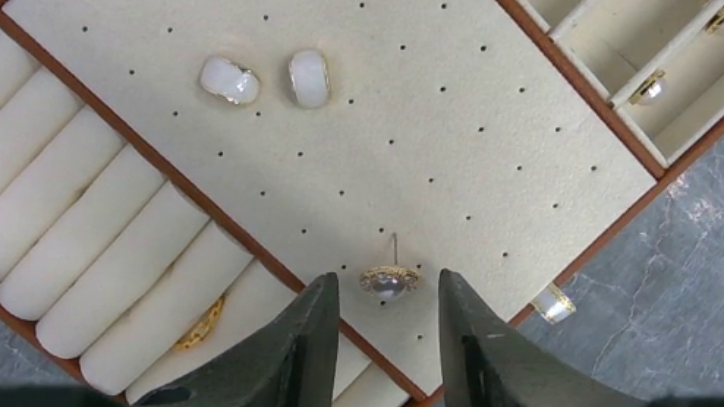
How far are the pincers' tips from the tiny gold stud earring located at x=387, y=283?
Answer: Straight-line range from the fingertips to the tiny gold stud earring located at x=387, y=283: 3 mm.
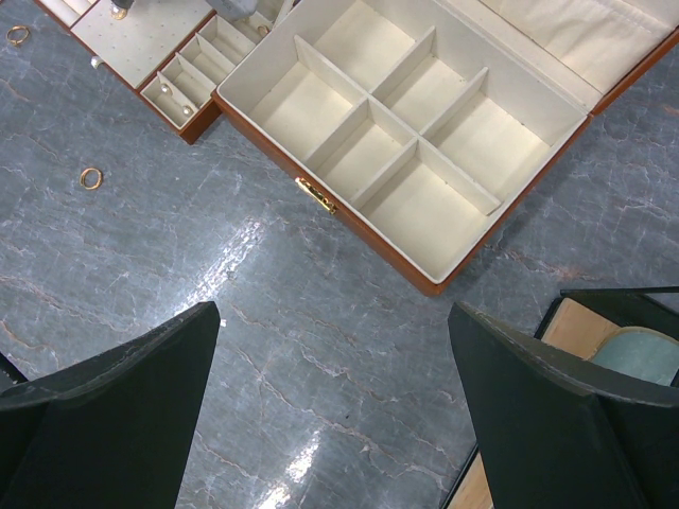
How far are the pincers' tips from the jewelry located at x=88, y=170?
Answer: Straight-line range from the fingertips to the jewelry located at x=88, y=170: 338 mm.
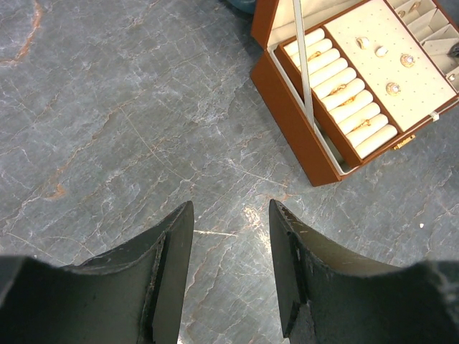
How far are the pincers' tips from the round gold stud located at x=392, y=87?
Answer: Straight-line range from the fingertips to the round gold stud located at x=392, y=87: 263 mm.
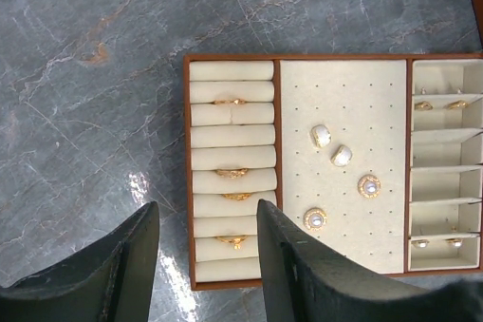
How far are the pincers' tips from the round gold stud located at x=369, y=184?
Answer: Straight-line range from the fingertips to the round gold stud located at x=369, y=184: 150 mm.
